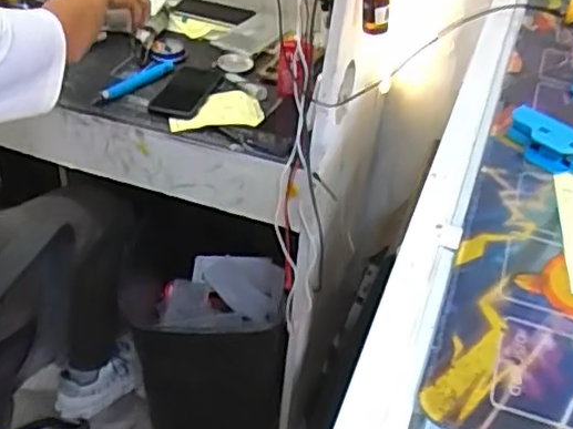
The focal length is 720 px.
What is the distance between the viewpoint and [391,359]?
1.394 feet

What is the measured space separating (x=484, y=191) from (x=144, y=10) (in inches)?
35.81

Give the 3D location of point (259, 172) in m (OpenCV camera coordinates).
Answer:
(-0.040, -0.064, 1.086)

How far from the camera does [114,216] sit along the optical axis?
4.232 feet

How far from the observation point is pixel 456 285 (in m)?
0.483

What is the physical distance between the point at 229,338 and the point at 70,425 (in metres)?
0.504

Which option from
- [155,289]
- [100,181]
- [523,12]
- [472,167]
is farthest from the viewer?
[155,289]

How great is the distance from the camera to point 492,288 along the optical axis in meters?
0.479

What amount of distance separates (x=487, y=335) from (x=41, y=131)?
0.877 meters

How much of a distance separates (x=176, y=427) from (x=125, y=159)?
560 millimetres

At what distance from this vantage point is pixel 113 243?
134.1 cm

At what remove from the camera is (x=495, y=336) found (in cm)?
44.7

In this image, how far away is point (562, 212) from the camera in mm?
545

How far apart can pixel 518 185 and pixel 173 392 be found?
920mm

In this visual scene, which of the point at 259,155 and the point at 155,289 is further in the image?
the point at 155,289

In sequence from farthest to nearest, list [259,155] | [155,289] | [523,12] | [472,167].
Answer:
[155,289]
[259,155]
[523,12]
[472,167]

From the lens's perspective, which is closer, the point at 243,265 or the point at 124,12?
the point at 124,12

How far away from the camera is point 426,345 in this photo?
0.438m

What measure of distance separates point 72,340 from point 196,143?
68.3 cm

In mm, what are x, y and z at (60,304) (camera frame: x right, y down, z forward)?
(-346, 137, 1109)

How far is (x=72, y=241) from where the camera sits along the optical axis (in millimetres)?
1067

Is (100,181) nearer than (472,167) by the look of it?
No

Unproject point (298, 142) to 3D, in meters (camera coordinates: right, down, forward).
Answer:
(0.018, -0.106, 1.054)
